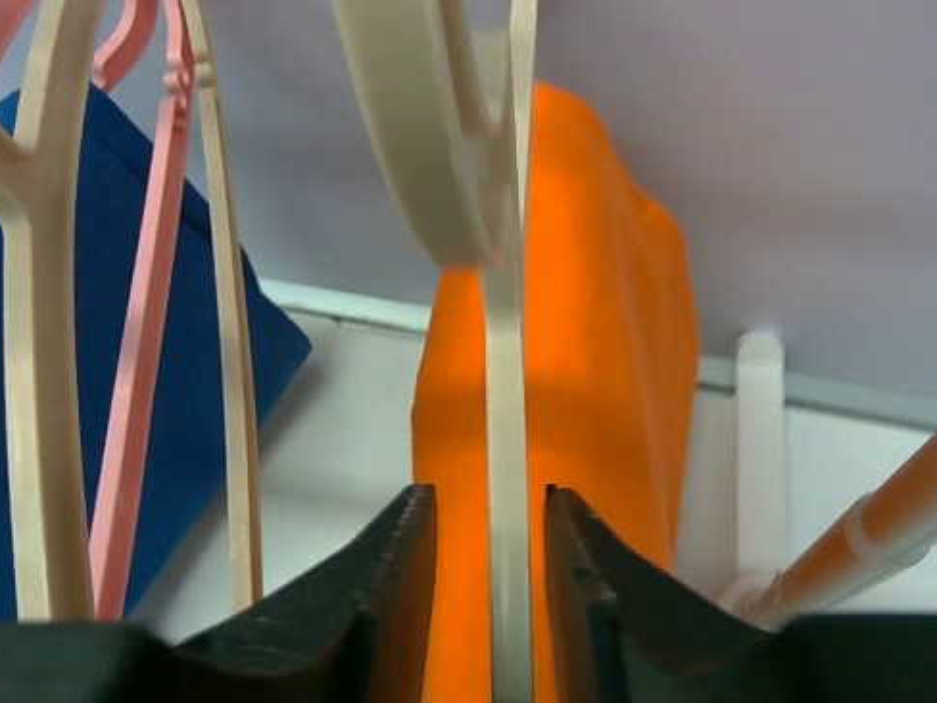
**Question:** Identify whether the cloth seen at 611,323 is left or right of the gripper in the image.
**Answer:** Right

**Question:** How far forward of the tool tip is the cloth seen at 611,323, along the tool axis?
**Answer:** ~94 mm

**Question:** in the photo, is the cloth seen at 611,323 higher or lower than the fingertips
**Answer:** Higher

